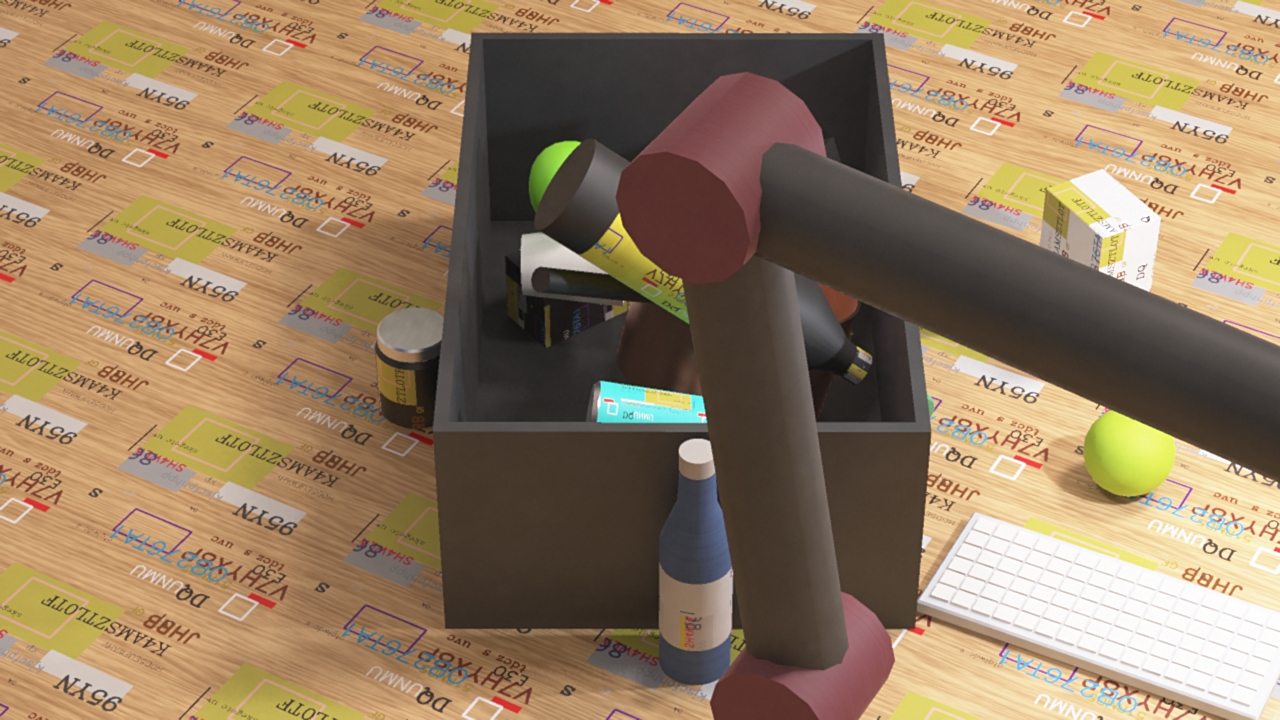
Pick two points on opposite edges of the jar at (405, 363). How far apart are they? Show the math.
Actual size ≈ 10.9 cm
Opposite edges: (400, 425), (411, 308)
Size in pixels = √((411 − 400)² + (425 − 308)²) = 118 px
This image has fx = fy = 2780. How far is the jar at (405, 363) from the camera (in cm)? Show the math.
Distance from the camera = focal length × actual size ÷ size in pixels = 2780 × 10.9 ÷ 118 = 256.8 cm
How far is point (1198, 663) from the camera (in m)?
2.308
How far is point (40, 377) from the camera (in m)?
2.631
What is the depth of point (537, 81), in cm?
271.7
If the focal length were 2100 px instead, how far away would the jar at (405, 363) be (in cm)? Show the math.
Distance from the camera = focal length × actual size ÷ size in pixels = 2100 × 10.9 ÷ 118 = 194.0 cm
